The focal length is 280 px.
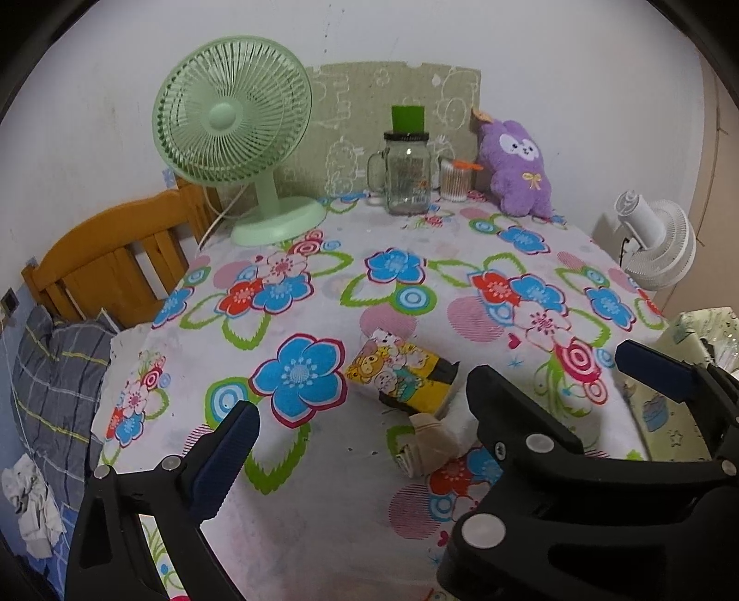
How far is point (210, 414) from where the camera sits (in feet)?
0.67

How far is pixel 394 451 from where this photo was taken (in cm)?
18.2

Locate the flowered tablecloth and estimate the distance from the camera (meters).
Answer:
(324, 509), 0.153 meters

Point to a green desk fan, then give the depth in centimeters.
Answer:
(236, 134), 25.7 centimeters

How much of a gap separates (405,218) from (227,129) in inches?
11.99

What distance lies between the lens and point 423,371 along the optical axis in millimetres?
202

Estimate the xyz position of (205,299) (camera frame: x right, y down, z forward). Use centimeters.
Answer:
(-21.5, -3.0, 32.0)

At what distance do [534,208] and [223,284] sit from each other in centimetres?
53.8

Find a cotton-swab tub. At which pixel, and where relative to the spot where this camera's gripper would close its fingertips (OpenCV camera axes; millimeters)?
[455,183], offset (157, -299, 345)

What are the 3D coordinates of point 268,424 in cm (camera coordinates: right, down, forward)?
(-8.1, 7.8, 20.0)

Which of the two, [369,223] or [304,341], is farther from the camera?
[369,223]

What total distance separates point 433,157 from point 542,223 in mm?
256

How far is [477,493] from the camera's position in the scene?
0.15 metres

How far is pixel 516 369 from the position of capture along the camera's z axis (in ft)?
0.73

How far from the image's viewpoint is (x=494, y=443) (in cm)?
6.5

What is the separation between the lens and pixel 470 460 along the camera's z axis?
0.17 meters

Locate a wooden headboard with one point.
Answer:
[106, 268]

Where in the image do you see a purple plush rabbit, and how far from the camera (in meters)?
(520, 169), 0.413 meters

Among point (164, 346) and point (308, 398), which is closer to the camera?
point (308, 398)

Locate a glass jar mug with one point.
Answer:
(407, 176)

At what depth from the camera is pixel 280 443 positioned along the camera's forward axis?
0.19 m

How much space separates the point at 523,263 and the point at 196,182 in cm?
45.9

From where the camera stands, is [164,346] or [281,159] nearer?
[164,346]
